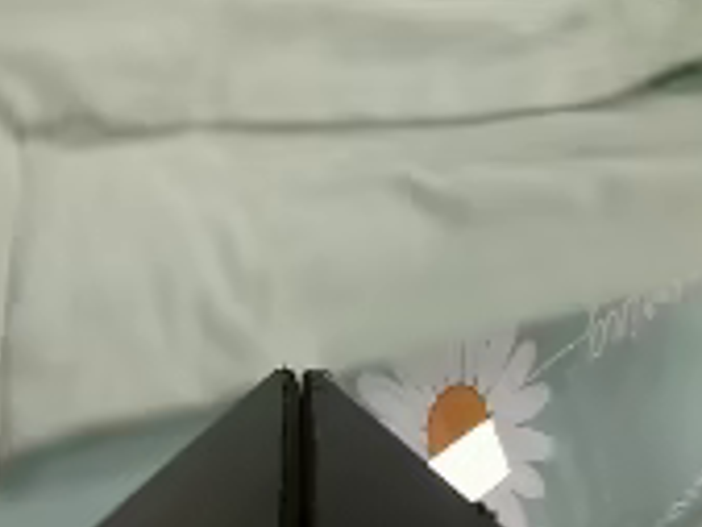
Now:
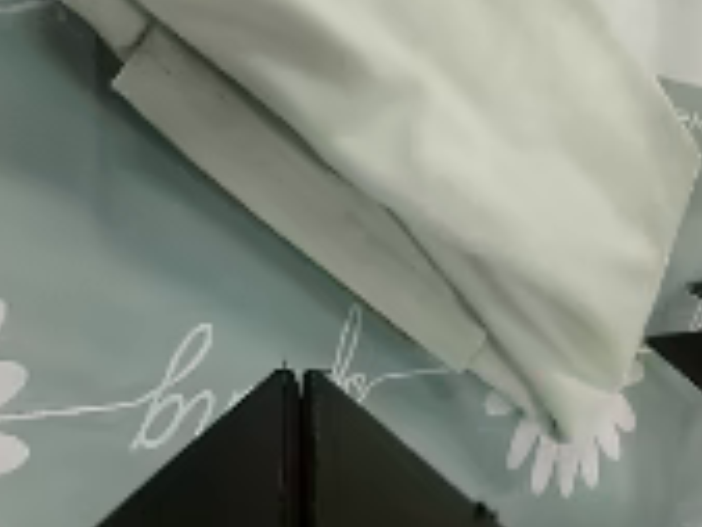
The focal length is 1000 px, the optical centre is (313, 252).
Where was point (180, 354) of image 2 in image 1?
out of view
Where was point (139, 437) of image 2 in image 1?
out of view
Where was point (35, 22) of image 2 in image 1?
out of view
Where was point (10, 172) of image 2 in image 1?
out of view
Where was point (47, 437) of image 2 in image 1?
out of view
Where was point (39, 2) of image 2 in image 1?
out of view
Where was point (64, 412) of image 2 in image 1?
out of view
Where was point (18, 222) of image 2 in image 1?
out of view
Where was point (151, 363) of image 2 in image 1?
out of view
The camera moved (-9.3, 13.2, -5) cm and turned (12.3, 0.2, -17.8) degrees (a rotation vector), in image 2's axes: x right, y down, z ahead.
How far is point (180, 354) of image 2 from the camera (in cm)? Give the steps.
Same point in image 1: out of view, so can't triangulate
Estimated depth ≈ 31.0 cm
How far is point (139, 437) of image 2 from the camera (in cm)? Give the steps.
Same point in image 1: out of view, so can't triangulate
Estimated depth ≈ 30.0 cm
